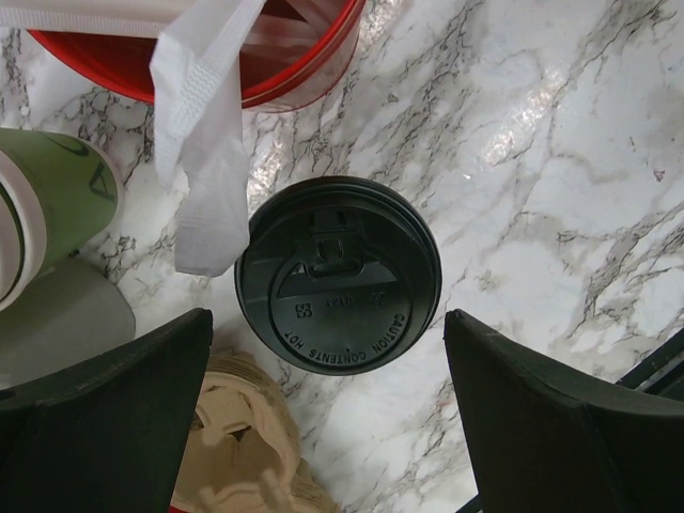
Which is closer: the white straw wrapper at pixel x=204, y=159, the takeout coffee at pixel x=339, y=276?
white straw wrapper
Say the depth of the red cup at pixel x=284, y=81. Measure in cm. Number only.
11.5
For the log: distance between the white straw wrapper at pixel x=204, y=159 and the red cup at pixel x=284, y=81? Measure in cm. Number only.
4.2
